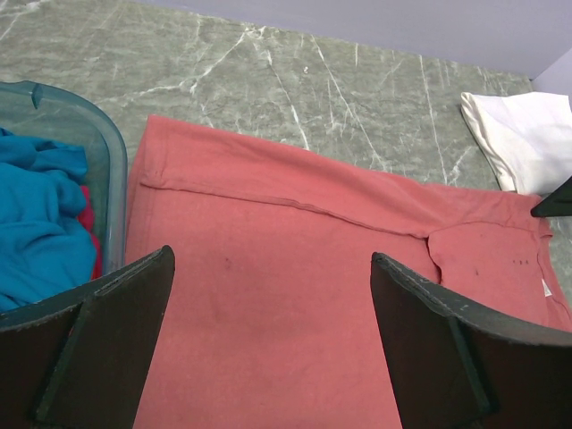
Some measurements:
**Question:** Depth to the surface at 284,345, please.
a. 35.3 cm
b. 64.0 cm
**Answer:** a

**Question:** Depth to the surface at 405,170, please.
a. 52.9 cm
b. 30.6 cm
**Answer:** a

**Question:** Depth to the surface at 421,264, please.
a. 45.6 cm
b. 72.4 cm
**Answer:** a

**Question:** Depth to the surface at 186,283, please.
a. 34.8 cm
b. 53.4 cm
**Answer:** a

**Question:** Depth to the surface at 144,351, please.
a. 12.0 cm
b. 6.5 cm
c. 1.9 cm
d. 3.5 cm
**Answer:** a

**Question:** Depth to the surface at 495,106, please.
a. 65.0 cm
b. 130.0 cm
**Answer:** a

